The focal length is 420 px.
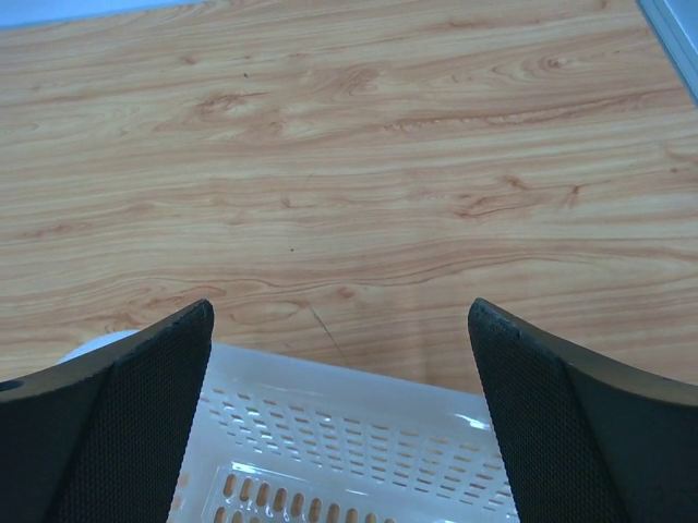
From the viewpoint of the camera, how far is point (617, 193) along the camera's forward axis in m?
0.279

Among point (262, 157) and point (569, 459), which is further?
point (262, 157)

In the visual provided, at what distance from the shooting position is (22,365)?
270 millimetres

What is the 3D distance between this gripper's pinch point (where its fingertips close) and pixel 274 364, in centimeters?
2.8

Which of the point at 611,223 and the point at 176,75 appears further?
the point at 176,75

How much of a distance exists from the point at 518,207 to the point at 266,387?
0.212 metres

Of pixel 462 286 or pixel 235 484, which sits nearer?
pixel 235 484

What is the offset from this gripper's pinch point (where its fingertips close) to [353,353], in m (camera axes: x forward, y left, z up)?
(0.101, -0.007, -0.035)

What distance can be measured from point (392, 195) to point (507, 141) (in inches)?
3.80

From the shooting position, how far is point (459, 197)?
0.953 ft

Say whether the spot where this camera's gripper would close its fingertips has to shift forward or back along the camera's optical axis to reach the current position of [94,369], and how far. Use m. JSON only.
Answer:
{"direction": "back", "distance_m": 0.060}

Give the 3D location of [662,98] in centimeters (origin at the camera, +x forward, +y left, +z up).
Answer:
(31.0, -23.7, 12.0)

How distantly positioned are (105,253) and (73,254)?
25 mm

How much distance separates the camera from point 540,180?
0.290 metres

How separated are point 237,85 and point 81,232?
17.6 cm

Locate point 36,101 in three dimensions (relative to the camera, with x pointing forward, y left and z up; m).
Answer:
(0.387, 0.286, 0.147)

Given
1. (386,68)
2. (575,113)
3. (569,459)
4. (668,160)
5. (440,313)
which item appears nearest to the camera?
(569,459)

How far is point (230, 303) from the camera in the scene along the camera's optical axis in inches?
10.76

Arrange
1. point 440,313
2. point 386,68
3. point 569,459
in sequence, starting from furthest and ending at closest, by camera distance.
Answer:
point 386,68, point 440,313, point 569,459

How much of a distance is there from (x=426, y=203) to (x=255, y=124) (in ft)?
0.510

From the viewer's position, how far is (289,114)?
0.343 m

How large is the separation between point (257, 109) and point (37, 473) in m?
0.326

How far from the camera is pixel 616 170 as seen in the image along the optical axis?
28.7 centimetres

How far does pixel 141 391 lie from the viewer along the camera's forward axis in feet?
0.326

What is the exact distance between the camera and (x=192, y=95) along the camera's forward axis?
0.367m

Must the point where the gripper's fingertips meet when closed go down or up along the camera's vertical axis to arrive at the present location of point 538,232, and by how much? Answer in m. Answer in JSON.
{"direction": "up", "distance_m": 0.038}

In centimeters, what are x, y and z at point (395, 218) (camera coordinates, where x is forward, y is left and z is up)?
(28.9, -3.5, 2.8)
